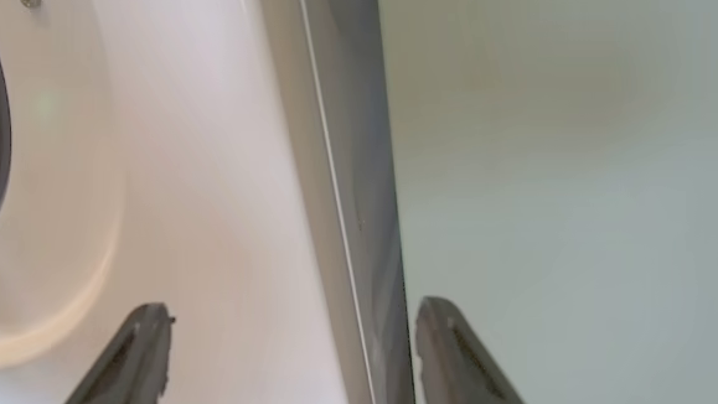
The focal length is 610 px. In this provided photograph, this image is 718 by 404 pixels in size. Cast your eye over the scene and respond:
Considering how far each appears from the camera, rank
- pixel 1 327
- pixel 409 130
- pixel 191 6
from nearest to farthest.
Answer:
pixel 191 6 → pixel 409 130 → pixel 1 327

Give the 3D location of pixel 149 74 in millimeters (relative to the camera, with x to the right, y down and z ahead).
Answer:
(-83, -50, 233)

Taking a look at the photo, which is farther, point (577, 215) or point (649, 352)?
point (649, 352)

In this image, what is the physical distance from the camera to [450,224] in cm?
27.1

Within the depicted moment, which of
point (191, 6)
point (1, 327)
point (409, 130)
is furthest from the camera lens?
point (1, 327)

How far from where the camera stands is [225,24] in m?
0.218

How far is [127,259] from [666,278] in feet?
0.827

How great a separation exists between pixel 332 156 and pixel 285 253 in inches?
2.15

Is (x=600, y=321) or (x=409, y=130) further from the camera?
(x=600, y=321)

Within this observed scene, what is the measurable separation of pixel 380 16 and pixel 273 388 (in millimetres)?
227

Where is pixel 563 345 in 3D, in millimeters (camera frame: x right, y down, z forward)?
(99, 71, 308)

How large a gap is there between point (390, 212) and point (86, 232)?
0.542ft

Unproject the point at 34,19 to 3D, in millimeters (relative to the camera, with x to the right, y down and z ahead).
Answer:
(-137, -77, 243)

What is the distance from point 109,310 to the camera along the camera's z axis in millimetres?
325

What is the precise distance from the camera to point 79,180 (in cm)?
29.4

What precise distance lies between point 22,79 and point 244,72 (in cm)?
11.6

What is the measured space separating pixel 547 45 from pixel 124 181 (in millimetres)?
185

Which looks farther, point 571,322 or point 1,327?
point 1,327

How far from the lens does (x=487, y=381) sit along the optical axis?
90mm

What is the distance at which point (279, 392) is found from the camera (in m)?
0.353

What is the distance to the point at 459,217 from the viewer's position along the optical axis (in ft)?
0.877

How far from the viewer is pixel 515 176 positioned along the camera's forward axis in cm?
25.3

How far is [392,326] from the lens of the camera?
1.117 ft
